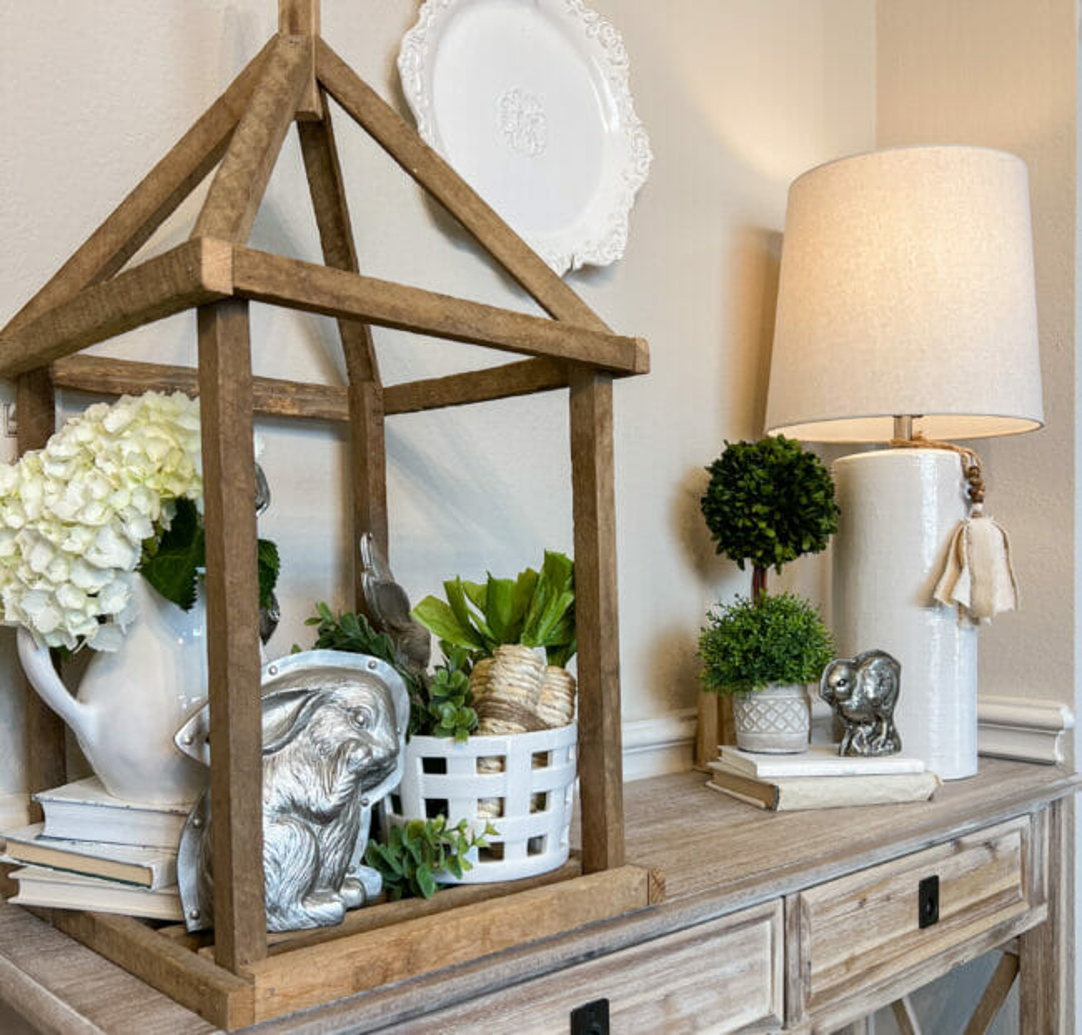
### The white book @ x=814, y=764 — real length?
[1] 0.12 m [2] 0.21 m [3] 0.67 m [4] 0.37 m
[2]

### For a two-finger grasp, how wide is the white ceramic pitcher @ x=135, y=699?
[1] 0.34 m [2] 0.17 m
[2]

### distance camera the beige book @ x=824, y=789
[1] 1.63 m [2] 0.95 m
[1]

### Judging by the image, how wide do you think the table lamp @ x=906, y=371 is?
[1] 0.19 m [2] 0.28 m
[2]

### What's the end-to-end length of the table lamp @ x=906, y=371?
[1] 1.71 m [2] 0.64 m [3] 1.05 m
[2]

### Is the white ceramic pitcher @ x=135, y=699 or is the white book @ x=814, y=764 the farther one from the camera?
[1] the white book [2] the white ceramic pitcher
[1]

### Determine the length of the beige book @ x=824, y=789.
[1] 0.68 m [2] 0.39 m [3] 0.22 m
[3]

